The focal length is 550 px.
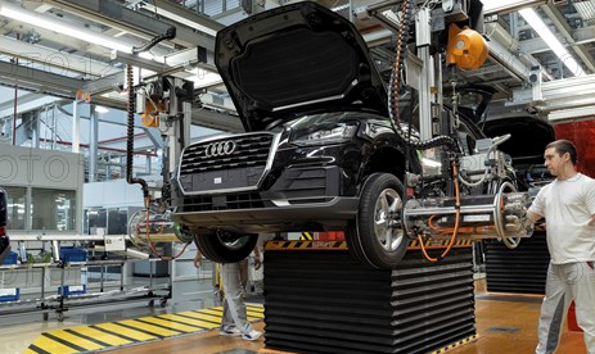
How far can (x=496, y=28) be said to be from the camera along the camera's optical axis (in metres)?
5.61

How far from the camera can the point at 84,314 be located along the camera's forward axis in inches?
308

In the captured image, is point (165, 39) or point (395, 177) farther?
point (165, 39)

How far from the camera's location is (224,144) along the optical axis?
11.7 ft

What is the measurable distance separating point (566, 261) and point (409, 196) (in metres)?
1.15

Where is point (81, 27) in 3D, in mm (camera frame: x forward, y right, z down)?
(5279, -2040, -1418)

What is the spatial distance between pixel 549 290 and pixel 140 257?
647cm

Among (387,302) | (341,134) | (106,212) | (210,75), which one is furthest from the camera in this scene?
(106,212)

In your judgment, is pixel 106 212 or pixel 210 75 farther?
pixel 106 212

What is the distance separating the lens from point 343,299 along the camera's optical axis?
4445 mm

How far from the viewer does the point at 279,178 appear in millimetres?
3237

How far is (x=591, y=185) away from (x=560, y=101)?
6.86 feet

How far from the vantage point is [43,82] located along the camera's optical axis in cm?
723

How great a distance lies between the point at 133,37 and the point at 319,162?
3625mm

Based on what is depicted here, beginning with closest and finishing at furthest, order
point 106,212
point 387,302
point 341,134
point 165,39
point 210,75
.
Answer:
1. point 341,134
2. point 387,302
3. point 165,39
4. point 210,75
5. point 106,212

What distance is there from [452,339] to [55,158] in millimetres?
8393

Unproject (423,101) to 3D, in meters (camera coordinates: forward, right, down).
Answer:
(3.94, 0.92, -0.55)

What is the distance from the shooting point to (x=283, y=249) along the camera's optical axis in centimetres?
487

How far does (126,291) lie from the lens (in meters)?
8.46

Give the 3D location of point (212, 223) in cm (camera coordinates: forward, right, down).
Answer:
(360, -55, 31)

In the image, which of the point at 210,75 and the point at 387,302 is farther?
the point at 210,75

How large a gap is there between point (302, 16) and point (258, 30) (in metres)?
0.40

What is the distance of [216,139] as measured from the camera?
11.9 feet
